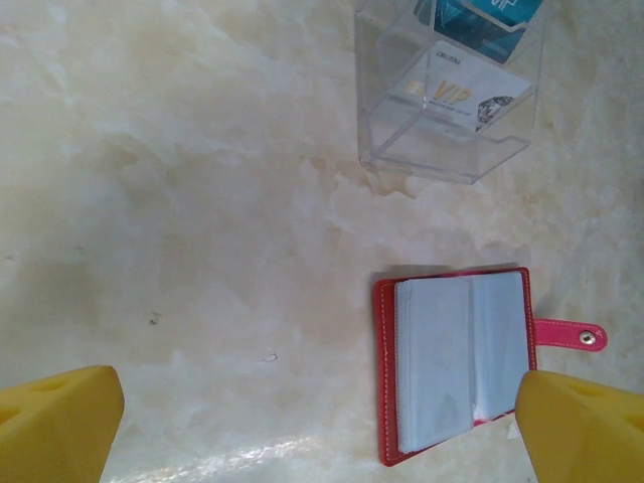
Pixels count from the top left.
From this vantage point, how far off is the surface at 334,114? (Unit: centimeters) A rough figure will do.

Roughly 22 centimeters from the viewpoint.

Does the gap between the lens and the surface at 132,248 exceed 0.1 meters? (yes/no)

Yes

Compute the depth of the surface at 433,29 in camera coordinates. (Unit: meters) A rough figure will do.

Maybe 0.22 meters.

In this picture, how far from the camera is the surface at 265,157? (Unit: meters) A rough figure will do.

Roughly 0.19 meters from the viewpoint.

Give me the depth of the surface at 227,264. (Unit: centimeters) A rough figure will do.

About 18 centimeters.

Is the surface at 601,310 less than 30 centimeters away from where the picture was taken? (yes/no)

No

